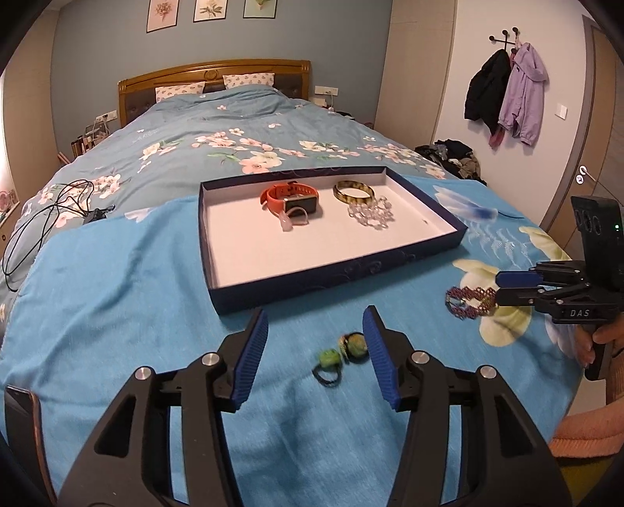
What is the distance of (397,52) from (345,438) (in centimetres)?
282.5

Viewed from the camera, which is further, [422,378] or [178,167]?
[178,167]

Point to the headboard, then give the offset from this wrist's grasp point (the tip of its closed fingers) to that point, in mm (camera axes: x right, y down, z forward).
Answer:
[215, 78], offset (-858, -1523, 1408)

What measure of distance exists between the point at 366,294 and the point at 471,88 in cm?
186.1

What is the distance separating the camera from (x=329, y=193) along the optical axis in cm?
34.5

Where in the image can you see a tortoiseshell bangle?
[354, 192]

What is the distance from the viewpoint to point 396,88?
6.405 ft

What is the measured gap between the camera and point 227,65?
1.517 metres

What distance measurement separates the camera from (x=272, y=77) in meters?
1.653

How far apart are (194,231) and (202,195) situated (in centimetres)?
5.7

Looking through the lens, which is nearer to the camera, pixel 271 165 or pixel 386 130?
pixel 271 165

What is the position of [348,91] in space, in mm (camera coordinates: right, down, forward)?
(356, -1687, 2119)

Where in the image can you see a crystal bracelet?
[371, 215]

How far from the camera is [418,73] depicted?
1619 millimetres

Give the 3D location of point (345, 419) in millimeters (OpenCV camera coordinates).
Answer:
(19, 107, 125)

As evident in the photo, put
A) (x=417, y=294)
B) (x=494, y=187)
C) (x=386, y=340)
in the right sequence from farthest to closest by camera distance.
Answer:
(x=494, y=187)
(x=417, y=294)
(x=386, y=340)

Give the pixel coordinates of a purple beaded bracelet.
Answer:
[470, 302]

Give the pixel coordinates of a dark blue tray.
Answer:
(312, 281)

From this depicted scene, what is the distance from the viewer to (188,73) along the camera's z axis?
141.3 centimetres

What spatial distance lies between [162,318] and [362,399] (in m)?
0.164

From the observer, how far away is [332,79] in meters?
1.979

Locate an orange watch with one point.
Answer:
(291, 197)

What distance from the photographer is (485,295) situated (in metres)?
0.213
